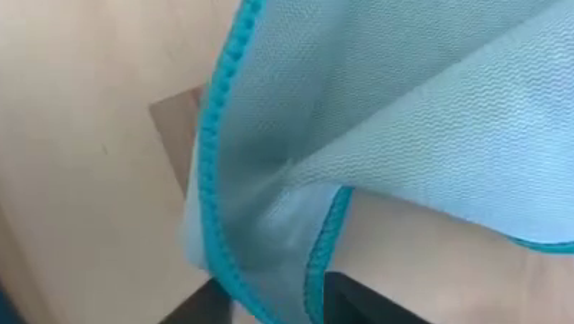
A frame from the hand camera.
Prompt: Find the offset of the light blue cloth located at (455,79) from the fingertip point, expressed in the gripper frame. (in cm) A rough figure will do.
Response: right by 3 cm, up by 5 cm and back by 0 cm

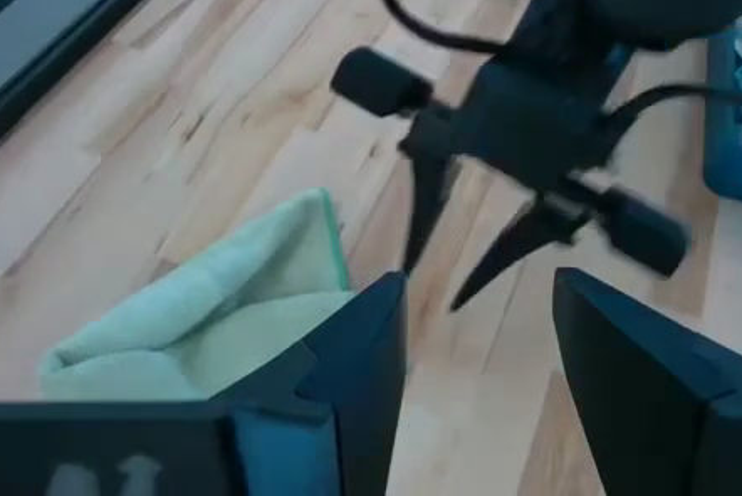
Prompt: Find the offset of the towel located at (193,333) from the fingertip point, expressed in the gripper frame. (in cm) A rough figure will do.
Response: left by 16 cm, down by 15 cm and forward by 20 cm

